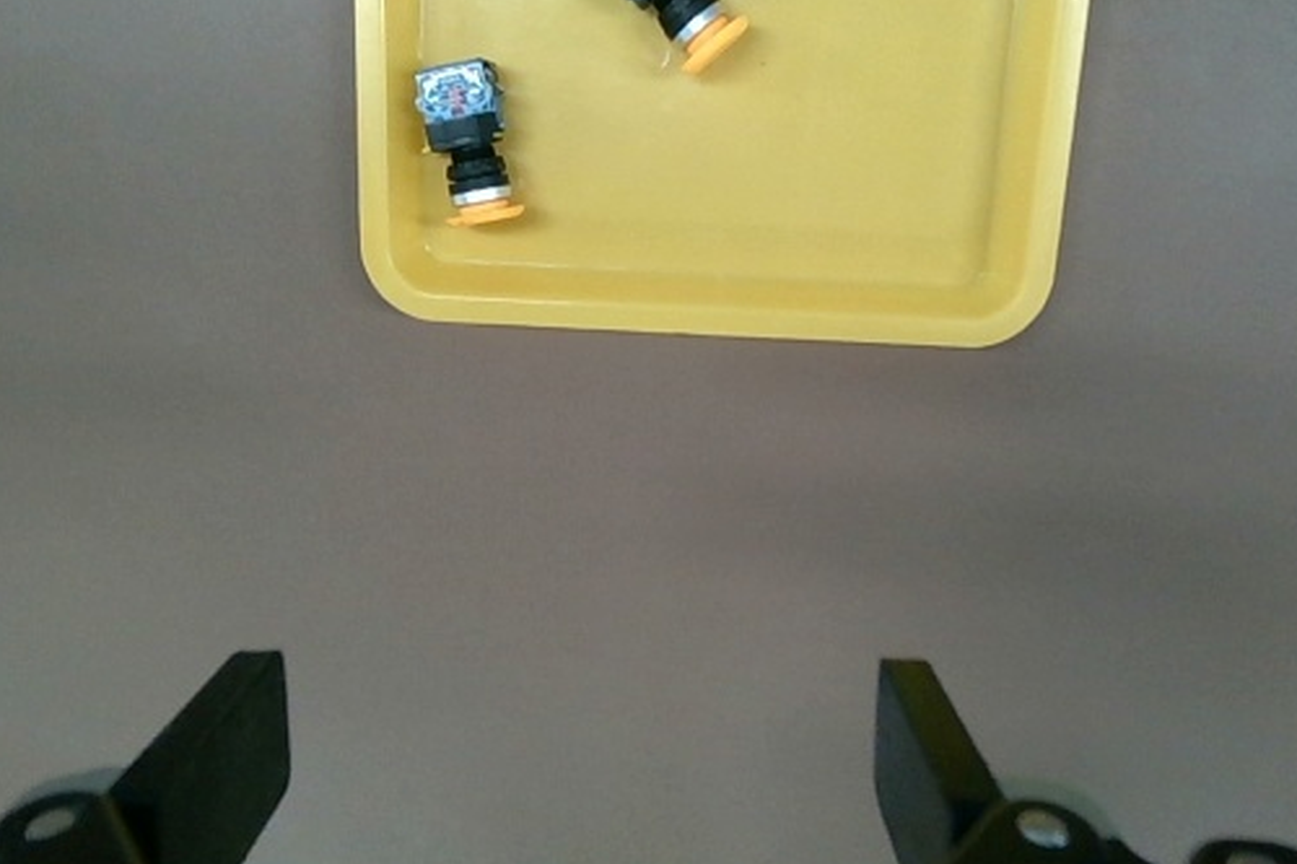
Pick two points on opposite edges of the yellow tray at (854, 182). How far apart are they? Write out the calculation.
Real size: about 33.5 cm
Edge pixels: (356, 22), (1079, 52)
Apparent size = sqrt((1079 - 356)^2 + (52 - 22)^2) = 724 px
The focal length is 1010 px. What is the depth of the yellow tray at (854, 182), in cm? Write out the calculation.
Depth = focal length * real size / apparent size = 1010 * 33.5 / 724 = 46.7 cm
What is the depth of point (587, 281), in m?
0.509
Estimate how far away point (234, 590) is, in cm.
55.9
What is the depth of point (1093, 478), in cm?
52.6
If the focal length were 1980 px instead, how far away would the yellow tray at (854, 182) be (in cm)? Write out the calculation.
Depth = focal length * real size / apparent size = 1980 * 33.5 / 724 = 91.6 cm
